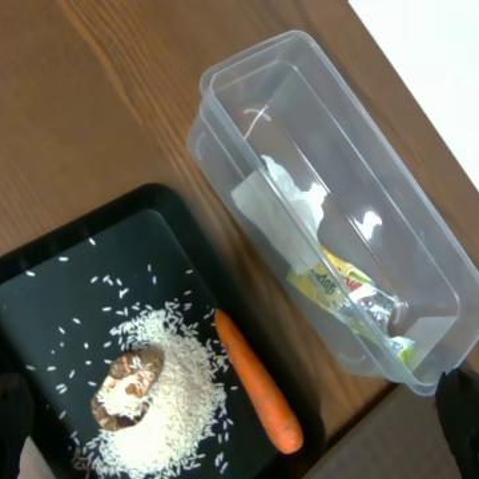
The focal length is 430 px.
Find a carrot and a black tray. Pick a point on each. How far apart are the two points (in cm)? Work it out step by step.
Carrot: at (278, 419), depth ~ 36.6 cm
Black tray: at (12, 305), depth ~ 34.0 cm
Difference in the image plane ~ 23.5 cm
Depth difference = 36.6 - 34.0 = 2.6 cm
Distance = sqrt(difference in the image plane**2 + depth difference**2) = sqrt(23.5**2 + 2.6**2) = 23.6 cm
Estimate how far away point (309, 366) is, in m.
0.422
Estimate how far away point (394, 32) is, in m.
0.556
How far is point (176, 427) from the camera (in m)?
0.350
